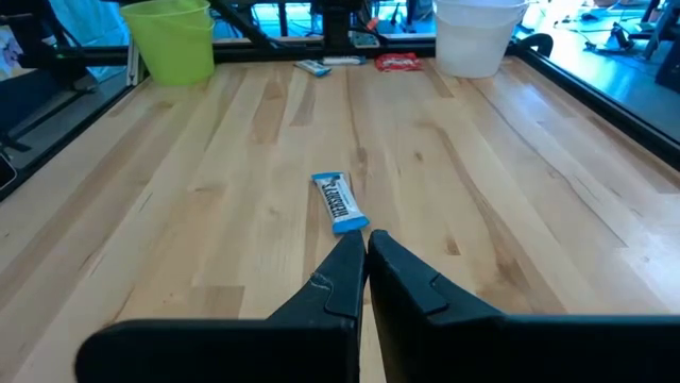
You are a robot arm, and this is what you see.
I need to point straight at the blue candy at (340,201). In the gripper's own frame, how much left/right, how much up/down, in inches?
0.3 to the left, 2.8 down
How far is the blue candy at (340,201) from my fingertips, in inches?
9.1
